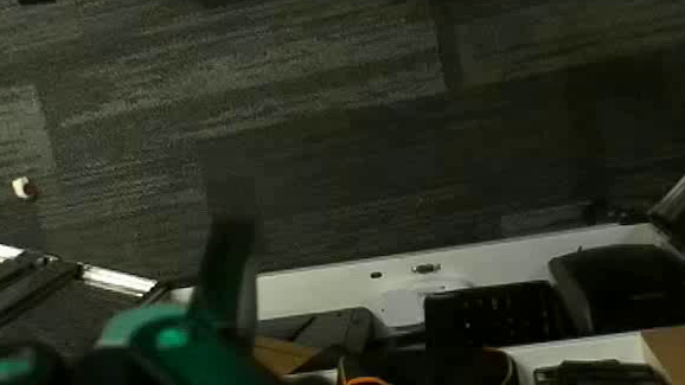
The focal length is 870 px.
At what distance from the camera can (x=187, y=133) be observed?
64.45 inches

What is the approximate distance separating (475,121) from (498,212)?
0.559 feet

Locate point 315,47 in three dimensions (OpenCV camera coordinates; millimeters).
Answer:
(-48, -262, 1580)

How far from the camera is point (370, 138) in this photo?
159.2cm

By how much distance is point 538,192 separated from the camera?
1562mm

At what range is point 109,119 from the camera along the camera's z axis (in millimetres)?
1652

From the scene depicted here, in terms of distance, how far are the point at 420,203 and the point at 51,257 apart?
67.3 centimetres

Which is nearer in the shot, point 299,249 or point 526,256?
point 526,256

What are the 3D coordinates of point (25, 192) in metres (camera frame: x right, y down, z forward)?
(-0.618, 0.000, 1.692)

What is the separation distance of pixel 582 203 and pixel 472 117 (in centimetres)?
24.8

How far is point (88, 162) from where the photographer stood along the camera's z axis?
1.67 m

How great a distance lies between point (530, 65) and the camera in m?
1.53

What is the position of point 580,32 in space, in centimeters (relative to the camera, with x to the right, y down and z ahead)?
(41.1, -27.7, 151.5)

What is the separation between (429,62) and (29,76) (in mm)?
761

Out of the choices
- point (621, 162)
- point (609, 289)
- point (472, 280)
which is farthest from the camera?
point (621, 162)

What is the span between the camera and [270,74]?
1.60 m

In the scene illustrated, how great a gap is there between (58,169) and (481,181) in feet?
2.65

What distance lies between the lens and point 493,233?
1583 millimetres

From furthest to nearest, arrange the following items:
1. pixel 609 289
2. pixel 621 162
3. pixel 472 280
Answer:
pixel 621 162 → pixel 472 280 → pixel 609 289

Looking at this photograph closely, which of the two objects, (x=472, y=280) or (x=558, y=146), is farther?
(x=558, y=146)

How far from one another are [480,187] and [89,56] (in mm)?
769

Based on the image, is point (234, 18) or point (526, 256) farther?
point (234, 18)

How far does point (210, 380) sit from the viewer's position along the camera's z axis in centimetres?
10.4
